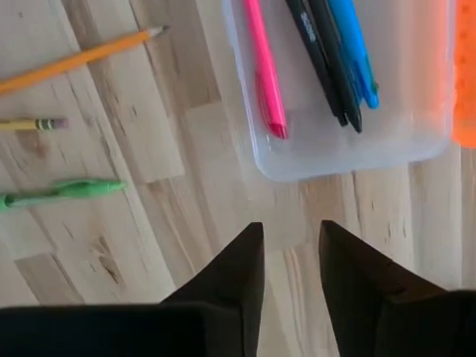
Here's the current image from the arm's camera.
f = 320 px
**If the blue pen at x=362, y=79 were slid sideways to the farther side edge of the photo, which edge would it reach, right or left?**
left

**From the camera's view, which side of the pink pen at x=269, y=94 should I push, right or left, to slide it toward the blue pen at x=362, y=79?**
left

